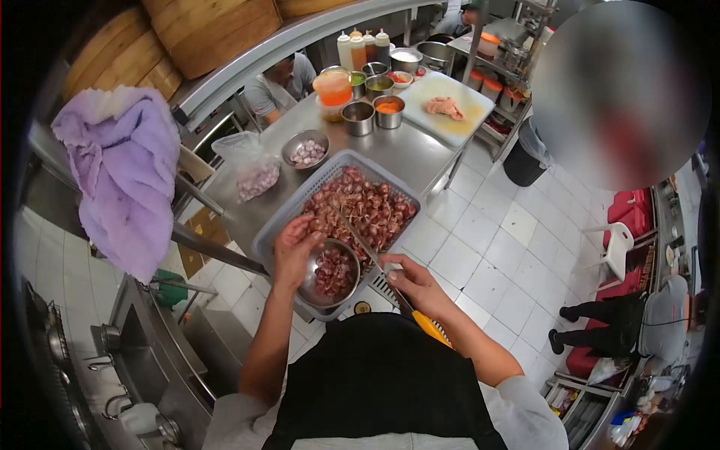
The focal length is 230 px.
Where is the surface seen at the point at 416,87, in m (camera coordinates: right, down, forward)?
(0.225, -0.656, 0.835)

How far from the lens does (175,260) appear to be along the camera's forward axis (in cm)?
146.0

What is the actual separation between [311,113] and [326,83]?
206mm

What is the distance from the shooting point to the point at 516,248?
1388mm

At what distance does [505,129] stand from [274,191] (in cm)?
162.4

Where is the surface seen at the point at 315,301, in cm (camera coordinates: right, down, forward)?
(-12.7, 16.5, 56.5)

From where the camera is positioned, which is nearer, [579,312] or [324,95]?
[324,95]

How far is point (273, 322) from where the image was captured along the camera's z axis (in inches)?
15.33

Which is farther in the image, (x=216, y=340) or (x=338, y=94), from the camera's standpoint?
(x=216, y=340)

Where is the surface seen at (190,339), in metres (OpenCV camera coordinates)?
(-1.041, 0.610, 0.974)

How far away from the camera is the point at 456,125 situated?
77.4cm

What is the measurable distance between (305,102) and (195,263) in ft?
5.099

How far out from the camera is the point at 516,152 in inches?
55.02

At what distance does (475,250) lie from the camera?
1458 mm

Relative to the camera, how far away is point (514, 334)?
122.4 cm

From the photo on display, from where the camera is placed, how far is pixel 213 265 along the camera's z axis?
153.5cm

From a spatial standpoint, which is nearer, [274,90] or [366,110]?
[366,110]

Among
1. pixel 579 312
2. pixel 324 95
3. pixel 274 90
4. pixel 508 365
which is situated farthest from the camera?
pixel 579 312

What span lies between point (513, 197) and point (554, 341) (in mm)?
1144

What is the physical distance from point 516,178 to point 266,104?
1792 mm

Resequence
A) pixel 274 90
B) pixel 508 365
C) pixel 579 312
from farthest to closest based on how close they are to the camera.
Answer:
pixel 579 312, pixel 274 90, pixel 508 365

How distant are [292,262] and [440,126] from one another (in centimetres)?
73.3

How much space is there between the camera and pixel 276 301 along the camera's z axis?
1.306 ft
